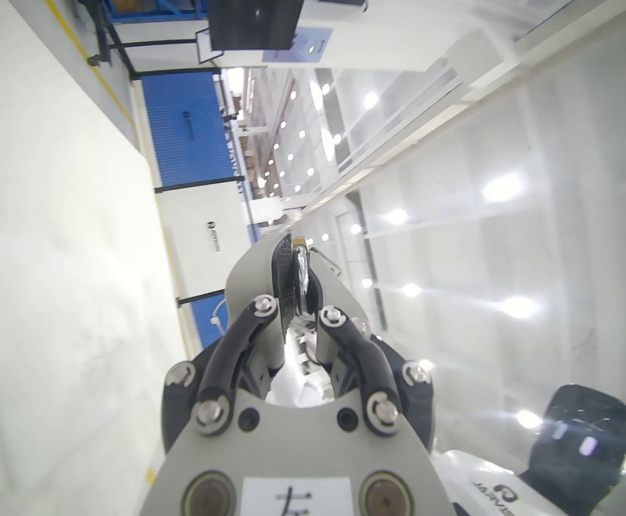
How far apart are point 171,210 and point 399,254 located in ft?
22.605

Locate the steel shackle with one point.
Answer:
(299, 275)

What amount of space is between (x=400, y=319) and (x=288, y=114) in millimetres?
8934

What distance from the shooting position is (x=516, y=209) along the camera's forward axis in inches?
182.60

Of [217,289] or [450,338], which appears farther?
[450,338]

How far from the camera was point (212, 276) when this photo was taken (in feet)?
10.041

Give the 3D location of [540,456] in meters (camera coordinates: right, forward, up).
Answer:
(0.475, 0.406, -0.400)

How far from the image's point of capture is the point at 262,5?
1807 millimetres

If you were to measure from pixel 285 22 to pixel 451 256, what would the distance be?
20.623 ft

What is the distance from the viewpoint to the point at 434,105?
4682mm

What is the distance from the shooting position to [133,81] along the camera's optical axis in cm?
266.9

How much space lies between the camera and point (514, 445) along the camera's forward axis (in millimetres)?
5530

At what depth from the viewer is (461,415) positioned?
675.8 centimetres

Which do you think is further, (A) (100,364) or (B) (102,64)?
(B) (102,64)

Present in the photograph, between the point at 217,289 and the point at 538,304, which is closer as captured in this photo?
the point at 217,289

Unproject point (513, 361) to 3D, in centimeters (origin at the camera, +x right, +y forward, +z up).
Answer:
(513.2, 539.8, -255.7)

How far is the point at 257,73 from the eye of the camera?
870.2 centimetres

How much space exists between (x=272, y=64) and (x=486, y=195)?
16.846 feet
